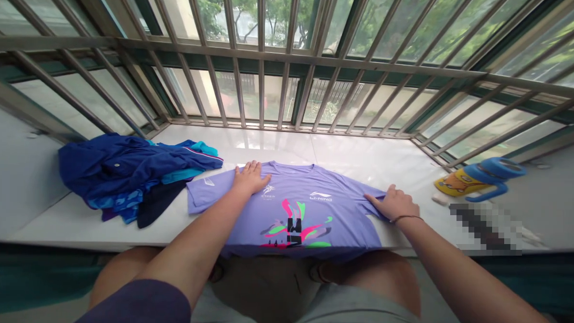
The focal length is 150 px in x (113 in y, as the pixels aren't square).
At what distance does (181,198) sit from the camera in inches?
18.81

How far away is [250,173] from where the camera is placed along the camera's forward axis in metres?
0.55

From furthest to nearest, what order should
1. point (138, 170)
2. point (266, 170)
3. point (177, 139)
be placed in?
point (177, 139)
point (266, 170)
point (138, 170)

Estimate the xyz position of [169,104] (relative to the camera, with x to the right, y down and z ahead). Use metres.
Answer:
(-0.623, -0.399, 0.747)

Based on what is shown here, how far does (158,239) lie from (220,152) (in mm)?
747

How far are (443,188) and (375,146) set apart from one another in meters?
0.43

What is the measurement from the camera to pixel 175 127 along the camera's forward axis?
809 mm

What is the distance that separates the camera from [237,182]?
50.2 cm

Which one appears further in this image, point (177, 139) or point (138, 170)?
point (177, 139)

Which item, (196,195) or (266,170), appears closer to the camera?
(196,195)

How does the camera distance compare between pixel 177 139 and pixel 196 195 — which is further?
pixel 177 139

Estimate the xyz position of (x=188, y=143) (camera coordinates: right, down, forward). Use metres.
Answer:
(-0.462, -0.115, 0.681)

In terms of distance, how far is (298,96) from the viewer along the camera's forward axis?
2.393ft

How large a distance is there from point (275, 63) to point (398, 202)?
81.0 centimetres

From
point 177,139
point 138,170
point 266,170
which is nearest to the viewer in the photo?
point 138,170

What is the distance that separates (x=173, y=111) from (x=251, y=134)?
0.45 meters

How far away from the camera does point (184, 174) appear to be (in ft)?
1.73

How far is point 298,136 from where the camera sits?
94.2cm

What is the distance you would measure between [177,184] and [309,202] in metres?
0.46

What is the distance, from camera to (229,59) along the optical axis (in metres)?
0.53

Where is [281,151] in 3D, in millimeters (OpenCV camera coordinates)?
(-43, -99, 1070)

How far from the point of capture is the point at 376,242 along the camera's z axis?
0.45 metres

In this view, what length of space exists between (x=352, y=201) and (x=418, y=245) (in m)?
0.20
